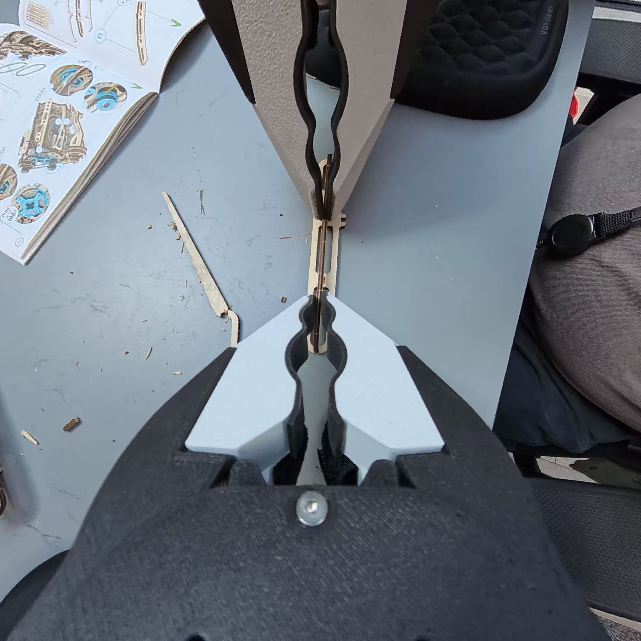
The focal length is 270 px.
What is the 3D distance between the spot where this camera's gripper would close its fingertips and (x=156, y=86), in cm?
20.3

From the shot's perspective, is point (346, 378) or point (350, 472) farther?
point (350, 472)

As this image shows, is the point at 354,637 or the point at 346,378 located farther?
the point at 346,378

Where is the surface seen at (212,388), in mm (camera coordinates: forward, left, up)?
(80, 32, -20)

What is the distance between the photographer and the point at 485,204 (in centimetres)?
17.2

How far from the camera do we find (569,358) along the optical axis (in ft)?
0.807

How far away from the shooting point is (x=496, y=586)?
1.62 inches

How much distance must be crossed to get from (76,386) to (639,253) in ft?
1.252

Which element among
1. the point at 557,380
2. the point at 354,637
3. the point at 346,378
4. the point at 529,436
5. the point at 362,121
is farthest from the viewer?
the point at 529,436

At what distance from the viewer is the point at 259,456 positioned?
0.068 m

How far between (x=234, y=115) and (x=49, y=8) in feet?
0.571

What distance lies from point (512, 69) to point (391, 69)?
0.124m

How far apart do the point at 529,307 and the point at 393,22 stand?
0.277 metres

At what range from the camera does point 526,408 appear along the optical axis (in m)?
0.284

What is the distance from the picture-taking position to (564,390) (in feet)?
0.921

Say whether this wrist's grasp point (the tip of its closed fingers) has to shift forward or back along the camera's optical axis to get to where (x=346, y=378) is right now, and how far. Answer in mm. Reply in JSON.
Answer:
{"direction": "back", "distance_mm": 70}

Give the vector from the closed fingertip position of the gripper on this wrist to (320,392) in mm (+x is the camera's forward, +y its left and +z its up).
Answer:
(2, 0, -56)

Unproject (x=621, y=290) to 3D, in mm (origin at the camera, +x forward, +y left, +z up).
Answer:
(198, -222, 22)

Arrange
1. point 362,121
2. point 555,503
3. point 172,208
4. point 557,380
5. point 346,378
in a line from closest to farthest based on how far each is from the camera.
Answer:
point 346,378, point 362,121, point 172,208, point 555,503, point 557,380

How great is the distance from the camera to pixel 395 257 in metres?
0.168

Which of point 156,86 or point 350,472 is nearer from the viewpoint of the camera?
point 350,472

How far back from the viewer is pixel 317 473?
0.147m

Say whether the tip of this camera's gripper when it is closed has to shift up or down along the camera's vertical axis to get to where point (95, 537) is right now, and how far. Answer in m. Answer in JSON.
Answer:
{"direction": "down", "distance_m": 0.055}

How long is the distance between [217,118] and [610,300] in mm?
322

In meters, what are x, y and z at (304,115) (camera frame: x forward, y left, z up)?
(0.120, 0.007, 0.091)

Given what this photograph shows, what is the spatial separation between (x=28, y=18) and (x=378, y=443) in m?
0.391

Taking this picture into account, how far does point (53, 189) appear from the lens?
18.3cm
